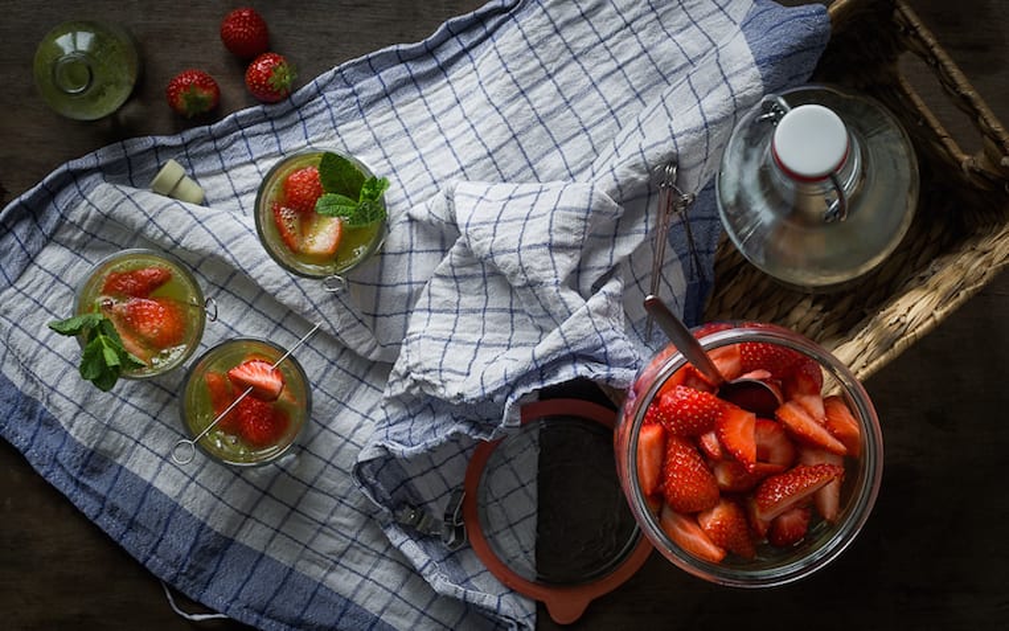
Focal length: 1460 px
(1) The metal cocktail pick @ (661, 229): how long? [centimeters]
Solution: ~8.8 cm
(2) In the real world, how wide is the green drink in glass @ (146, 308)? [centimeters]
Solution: ~7.0 cm
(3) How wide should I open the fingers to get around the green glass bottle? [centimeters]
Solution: ~5.8 cm
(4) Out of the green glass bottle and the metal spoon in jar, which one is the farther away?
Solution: the green glass bottle
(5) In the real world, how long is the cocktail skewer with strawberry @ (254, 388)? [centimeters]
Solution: ~10.3 cm
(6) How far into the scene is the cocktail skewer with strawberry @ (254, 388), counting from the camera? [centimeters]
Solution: ~76.8 cm
